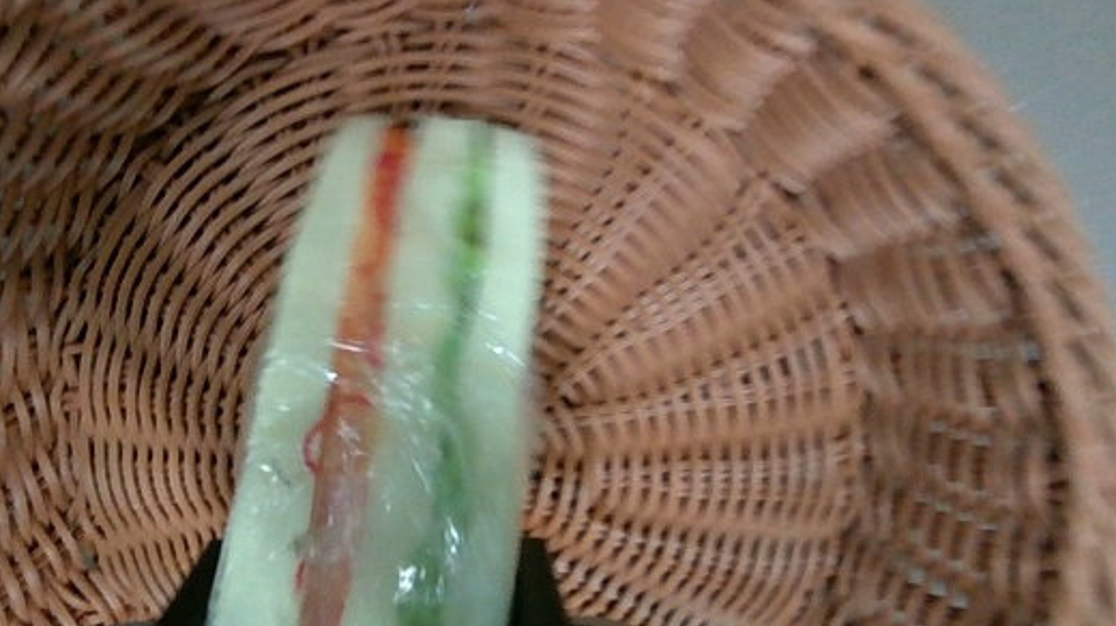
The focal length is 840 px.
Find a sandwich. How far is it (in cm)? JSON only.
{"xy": [404, 339], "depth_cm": 15.4}
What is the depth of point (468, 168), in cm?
17.6
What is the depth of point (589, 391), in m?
0.208
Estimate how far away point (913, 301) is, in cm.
18.0
